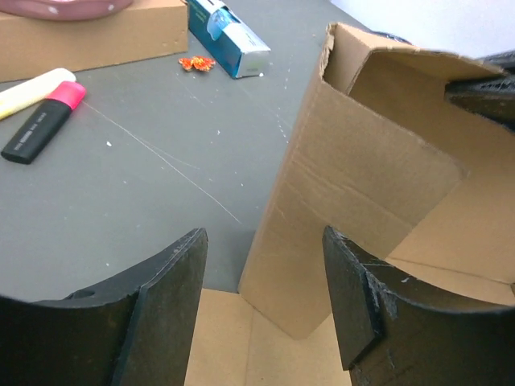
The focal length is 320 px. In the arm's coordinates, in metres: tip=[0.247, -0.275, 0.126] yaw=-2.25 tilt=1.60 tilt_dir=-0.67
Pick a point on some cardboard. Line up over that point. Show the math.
Cardboard: pixel (238, 349)
Spot straight below the gripper: (229, 317)
Error right in the image: about 0.008 m
Error up in the image: about -0.022 m
Image right, in the arm's axes = (cos(yaw), sin(yaw)) = (cos(-2.25), sin(-2.25)) = (-0.628, -0.778)
Image up, in the arm's axes = (-sin(yaw), cos(yaw)) = (0.778, -0.628)
Move = error right * image right + error up * image up = 0.008 * (-0.628, -0.778) + (-0.022) * (0.778, -0.628) = (-0.022, 0.008) m
Goal = tip + move = (0.247, -0.275) + (-0.022, 0.008) = (0.225, -0.267) m
Distance to move = sqrt((-0.022)^2 + 0.008^2) = 0.023 m
Lined up to begin with (within 0.02 m)? 0.023 >= 0.02, so no
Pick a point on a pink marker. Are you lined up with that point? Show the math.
Pink marker: pixel (54, 110)
Spot straight below the gripper: (229, 317)
Error right in the image: about -0.187 m
Error up in the image: about 0.169 m
Image right, in the arm's axes = (cos(yaw), sin(yaw)) = (cos(-2.25), sin(-2.25)) = (-0.628, -0.778)
Image up, in the arm's axes = (-sin(yaw), cos(yaw)) = (0.778, -0.628)
Move = error right * image right + error up * image up = -0.187 * (-0.628, -0.778) + 0.169 * (0.778, -0.628) = (0.249, 0.039) m
Goal = tip + move = (0.247, -0.275) + (0.249, 0.039) = (0.496, -0.236) m
Distance to move = sqrt(0.249^2 + 0.039^2) = 0.252 m
Lined up (within 0.02 m)? 0.252 >= 0.02, so no
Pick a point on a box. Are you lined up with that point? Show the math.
Box: pixel (147, 30)
Spot straight below the gripper: (229, 317)
Error right in the image: about -0.136 m
Error up in the image: about 0.318 m
Image right, in the arm's axes = (cos(yaw), sin(yaw)) = (cos(-2.25), sin(-2.25)) = (-0.628, -0.778)
Image up, in the arm's axes = (-sin(yaw), cos(yaw)) = (0.778, -0.628)
Move = error right * image right + error up * image up = -0.136 * (-0.628, -0.778) + 0.318 * (0.778, -0.628) = (0.333, -0.094) m
Goal = tip + move = (0.247, -0.275) + (0.333, -0.094) = (0.580, -0.369) m
Distance to move = sqrt(0.333^2 + (-0.094)^2) = 0.346 m
Lined up (within 0.02 m)? 0.346 >= 0.02, so no
